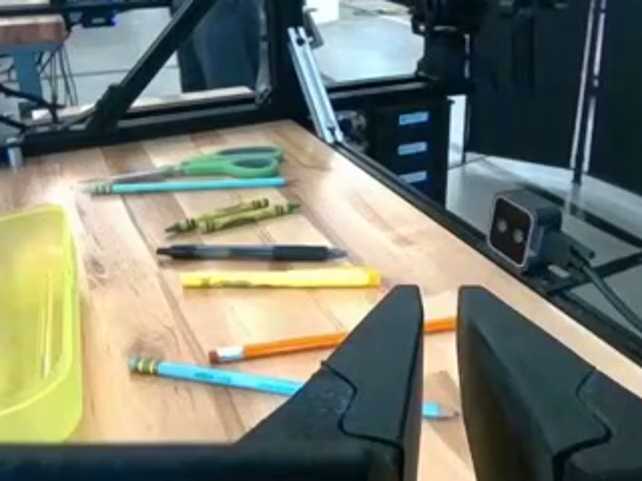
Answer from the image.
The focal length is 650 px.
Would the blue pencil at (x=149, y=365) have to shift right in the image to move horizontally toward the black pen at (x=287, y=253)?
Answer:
yes
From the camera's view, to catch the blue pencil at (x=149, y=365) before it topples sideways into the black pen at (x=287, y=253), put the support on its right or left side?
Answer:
right
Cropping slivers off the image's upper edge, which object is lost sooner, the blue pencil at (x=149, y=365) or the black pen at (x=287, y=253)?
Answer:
the black pen
